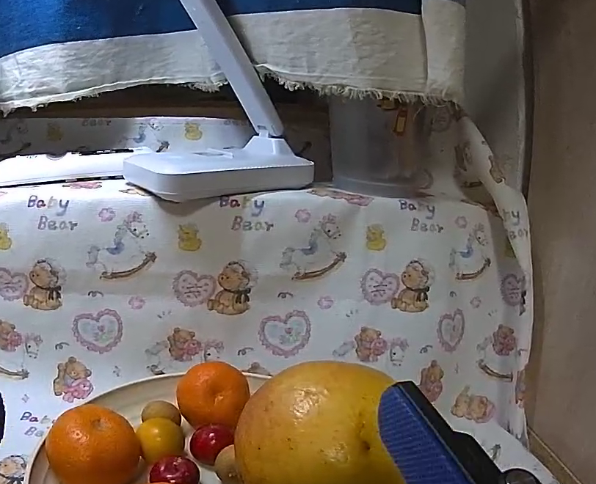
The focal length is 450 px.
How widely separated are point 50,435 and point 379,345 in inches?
8.63

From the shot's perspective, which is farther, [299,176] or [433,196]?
[433,196]

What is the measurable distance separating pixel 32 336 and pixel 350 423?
0.774ft

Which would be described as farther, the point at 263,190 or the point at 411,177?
the point at 411,177

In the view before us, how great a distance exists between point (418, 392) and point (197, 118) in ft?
1.111

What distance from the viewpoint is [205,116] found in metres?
0.397

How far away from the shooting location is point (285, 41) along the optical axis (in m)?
0.274

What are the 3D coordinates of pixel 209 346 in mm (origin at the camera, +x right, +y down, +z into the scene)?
(-60, 73, 304)

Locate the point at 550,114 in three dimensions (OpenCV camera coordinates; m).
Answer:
(0.200, -0.096, 0.300)

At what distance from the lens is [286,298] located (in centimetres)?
31.3

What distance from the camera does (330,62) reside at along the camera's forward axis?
0.870ft

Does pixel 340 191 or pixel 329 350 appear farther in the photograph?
pixel 340 191

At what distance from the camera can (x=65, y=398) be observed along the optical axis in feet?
0.893

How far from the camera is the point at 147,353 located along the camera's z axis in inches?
11.60

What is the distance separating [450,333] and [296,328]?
0.388 ft

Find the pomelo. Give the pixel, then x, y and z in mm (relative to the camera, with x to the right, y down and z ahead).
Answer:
(311,449), at (8, 78, 159)

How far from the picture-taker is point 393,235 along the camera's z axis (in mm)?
324

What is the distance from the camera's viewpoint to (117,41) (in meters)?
0.321
